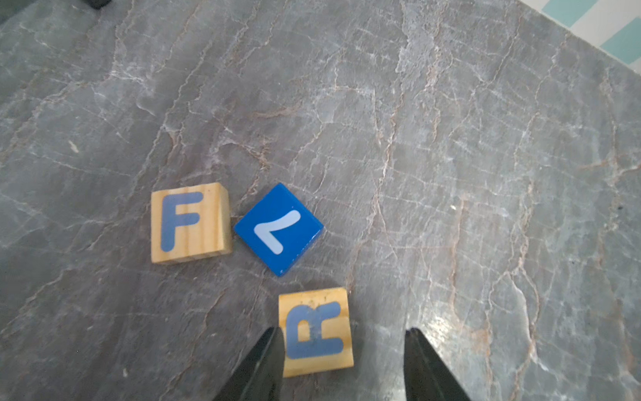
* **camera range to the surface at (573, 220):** 0.140 metres.
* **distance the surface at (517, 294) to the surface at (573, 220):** 0.059 metres.
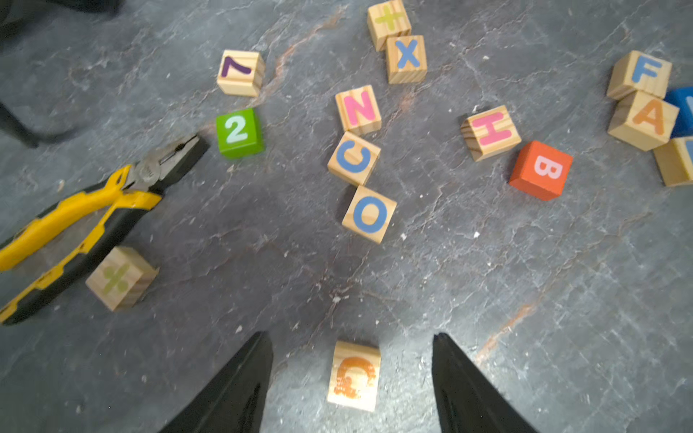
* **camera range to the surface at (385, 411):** 0.158 metres.
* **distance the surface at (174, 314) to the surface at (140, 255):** 0.050 metres.
